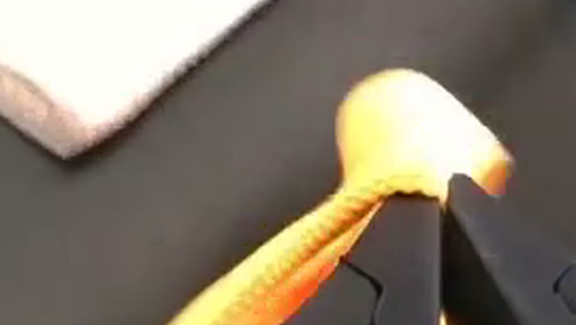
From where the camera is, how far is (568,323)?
0.061 meters

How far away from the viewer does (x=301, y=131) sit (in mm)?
291

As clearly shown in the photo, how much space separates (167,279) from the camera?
258 mm

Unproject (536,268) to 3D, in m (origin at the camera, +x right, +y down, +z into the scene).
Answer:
(0.026, 0.011, 0.072)

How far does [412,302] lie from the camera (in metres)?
0.067

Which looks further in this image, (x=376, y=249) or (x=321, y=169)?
(x=321, y=169)

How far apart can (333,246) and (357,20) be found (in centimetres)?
22.3

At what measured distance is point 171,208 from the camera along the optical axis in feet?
0.873

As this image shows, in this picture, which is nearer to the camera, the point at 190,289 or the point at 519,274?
the point at 519,274

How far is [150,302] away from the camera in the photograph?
254 mm

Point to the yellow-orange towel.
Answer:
(404, 152)

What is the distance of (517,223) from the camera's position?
0.085 m

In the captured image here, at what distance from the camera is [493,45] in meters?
0.336

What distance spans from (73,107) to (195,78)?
0.172ft

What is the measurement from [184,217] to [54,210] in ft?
0.146

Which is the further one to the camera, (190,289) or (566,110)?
(566,110)

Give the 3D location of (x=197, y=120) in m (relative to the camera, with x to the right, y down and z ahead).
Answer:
(-0.035, -0.017, 0.279)
